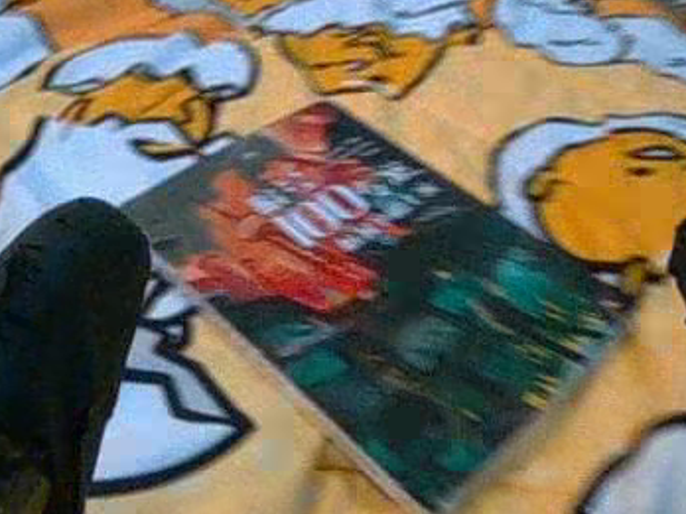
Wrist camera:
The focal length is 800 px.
Query: At which pixel can you see the book, and how far away, in centimeters? Format: JSON
Result: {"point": [387, 296], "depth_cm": 33.6}
